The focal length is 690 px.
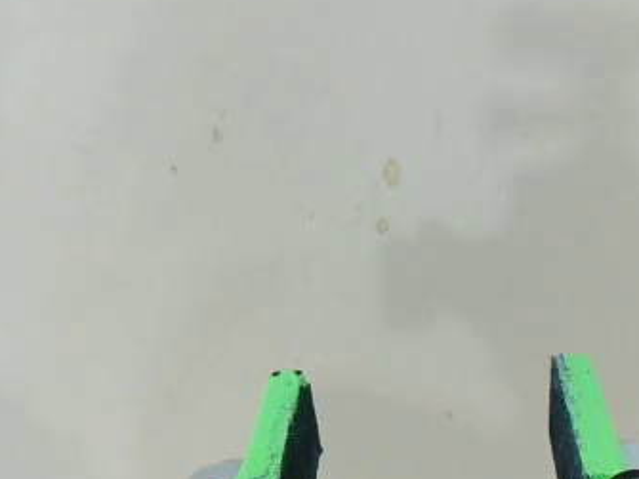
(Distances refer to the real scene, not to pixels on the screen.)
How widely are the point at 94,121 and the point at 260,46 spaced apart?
9.0 centimetres

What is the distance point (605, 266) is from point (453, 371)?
8.1cm

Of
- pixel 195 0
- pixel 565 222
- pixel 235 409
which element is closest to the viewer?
pixel 565 222

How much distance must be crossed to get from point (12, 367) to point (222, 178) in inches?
6.77

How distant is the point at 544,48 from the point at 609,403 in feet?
0.507

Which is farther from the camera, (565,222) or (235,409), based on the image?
(235,409)

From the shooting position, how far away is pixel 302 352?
1.017 feet

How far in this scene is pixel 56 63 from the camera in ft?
1.026

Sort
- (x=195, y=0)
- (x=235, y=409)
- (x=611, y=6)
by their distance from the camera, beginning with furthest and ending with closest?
(x=235, y=409) → (x=195, y=0) → (x=611, y=6)

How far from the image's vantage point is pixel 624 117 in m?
0.254

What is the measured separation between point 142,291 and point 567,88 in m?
0.213

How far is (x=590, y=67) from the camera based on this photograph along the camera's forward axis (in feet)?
0.831

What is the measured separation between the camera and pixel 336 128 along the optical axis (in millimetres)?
285

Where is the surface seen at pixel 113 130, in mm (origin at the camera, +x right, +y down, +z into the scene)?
(-97, -50, 311)

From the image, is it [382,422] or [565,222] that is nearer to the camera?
[565,222]

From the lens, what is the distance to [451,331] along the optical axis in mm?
290

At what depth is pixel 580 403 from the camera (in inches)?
4.80

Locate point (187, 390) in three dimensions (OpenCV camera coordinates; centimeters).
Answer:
(-6.6, 7.3, 33.0)

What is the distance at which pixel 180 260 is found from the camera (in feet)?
1.035

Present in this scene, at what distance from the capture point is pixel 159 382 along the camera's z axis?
1.093 ft

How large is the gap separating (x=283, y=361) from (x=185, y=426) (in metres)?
0.067

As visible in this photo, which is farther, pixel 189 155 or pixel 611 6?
pixel 189 155

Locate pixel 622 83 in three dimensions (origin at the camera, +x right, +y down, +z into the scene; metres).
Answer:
(0.119, -0.063, 0.251)
